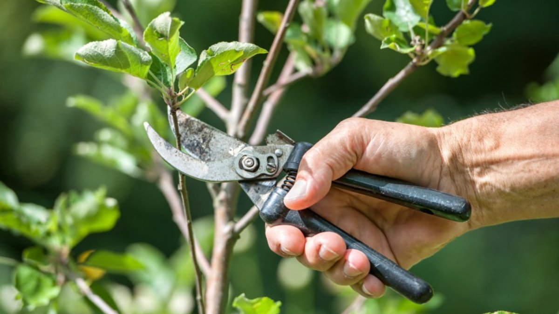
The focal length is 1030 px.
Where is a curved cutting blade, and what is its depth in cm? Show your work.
Position in the image: (192, 163)
Edge pixels: (143, 125), (241, 179)
Span in the image = √((241 - 143)² + (179 - 125)²) = 112 px
True span ≈ 6.7 cm
Depth = focal length × true span / span in the image = 1030 × 6.7 / 112 = 61.6 cm
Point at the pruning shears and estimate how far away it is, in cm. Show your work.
Position in the image: (269, 193)
Edge pixels: (144, 124), (466, 220)
Span in the image = √((466 - 144)² + (220 - 124)²) = 336 px
True span ≈ 20.8 cm
Depth = focal length × true span / span in the image = 1030 × 20.8 / 336 = 63.8 cm
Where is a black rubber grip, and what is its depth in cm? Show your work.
Position in the image: (374, 256)
Edge pixels: (266, 201), (431, 297)
Span in the image = √((431 - 266)² + (297 - 201)²) = 191 px
True span ≈ 11.5 cm
Depth = focal length × true span / span in the image = 1030 × 11.5 / 191 = 62.0 cm
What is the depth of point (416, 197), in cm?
62.2
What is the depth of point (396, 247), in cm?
71.3
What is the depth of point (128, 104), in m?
0.827
